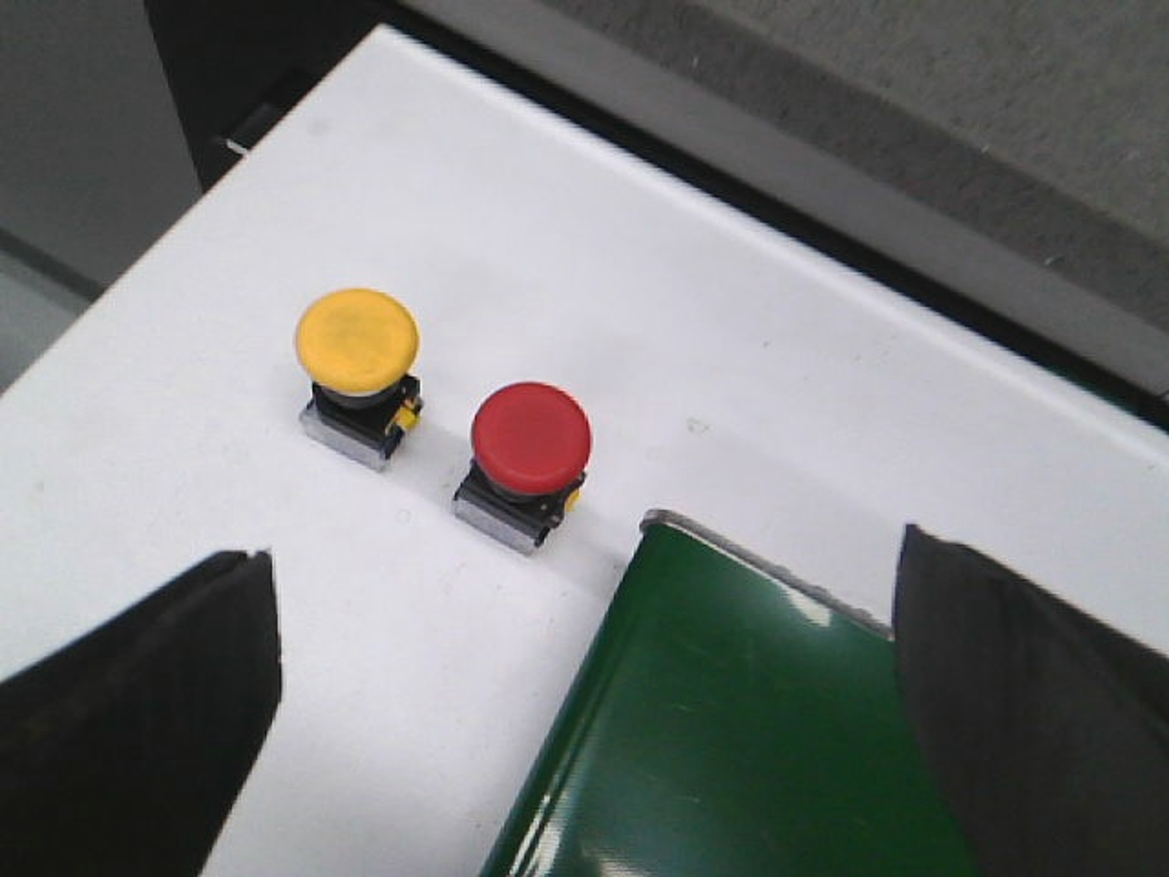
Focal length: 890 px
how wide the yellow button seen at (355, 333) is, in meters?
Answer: 0.037 m.
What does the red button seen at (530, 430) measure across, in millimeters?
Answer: 37 mm.
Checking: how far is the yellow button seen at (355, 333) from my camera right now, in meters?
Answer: 0.284 m.
